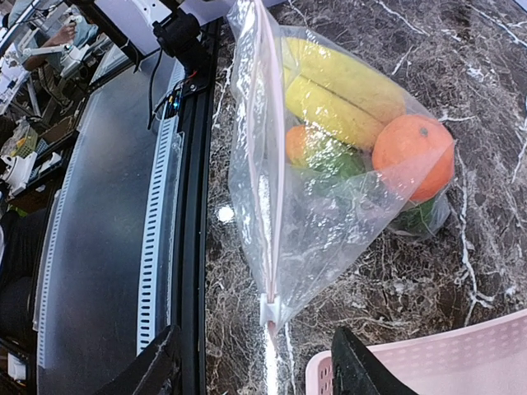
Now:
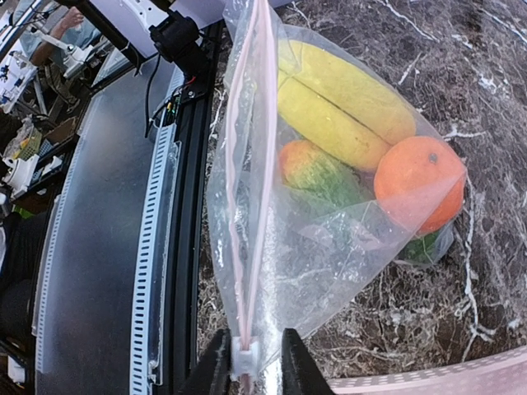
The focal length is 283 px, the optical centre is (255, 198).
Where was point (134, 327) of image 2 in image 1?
[141, 313]
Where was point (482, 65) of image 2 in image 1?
[470, 56]
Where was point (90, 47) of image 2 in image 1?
[87, 46]
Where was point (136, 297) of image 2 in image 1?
[142, 283]
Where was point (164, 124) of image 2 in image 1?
[166, 117]
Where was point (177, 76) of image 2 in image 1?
[177, 72]
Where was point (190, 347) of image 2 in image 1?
[198, 328]
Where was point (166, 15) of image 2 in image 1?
[169, 11]
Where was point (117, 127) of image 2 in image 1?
[118, 121]
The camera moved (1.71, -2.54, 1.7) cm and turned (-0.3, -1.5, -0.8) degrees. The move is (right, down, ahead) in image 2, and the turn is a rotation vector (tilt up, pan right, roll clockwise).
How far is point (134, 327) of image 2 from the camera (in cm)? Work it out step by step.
Match in image 1: (141, 313)
Lens distortion: too large to triangulate
Depth by eye ~ 37.8 cm
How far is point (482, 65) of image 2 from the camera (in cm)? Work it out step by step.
Match in image 1: (470, 56)
Lens distortion: too large to triangulate
Depth by eye ~ 30.1 cm
